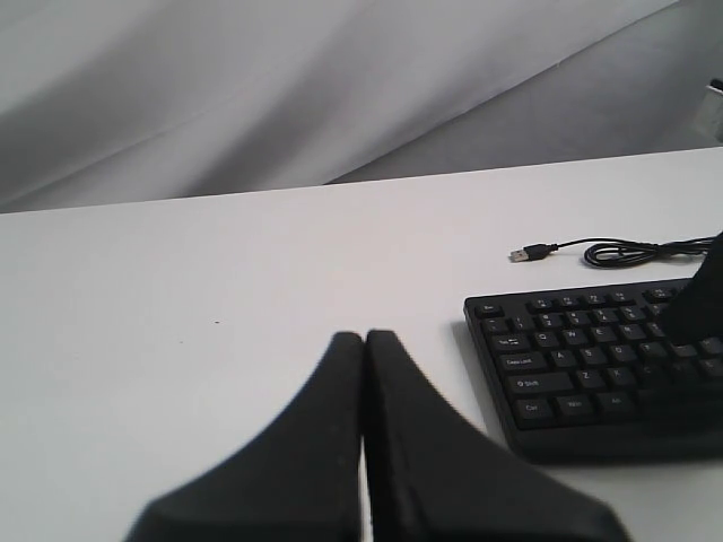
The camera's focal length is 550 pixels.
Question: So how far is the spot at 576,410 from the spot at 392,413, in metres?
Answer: approx. 0.288 m

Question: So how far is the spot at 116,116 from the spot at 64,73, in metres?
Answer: approx. 0.074 m

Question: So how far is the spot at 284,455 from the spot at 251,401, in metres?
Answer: approx. 0.312 m

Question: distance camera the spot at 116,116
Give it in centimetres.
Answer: approx. 70.7 cm

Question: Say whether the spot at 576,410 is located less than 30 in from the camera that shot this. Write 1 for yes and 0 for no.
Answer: 1

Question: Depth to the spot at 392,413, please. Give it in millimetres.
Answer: approx. 84 mm

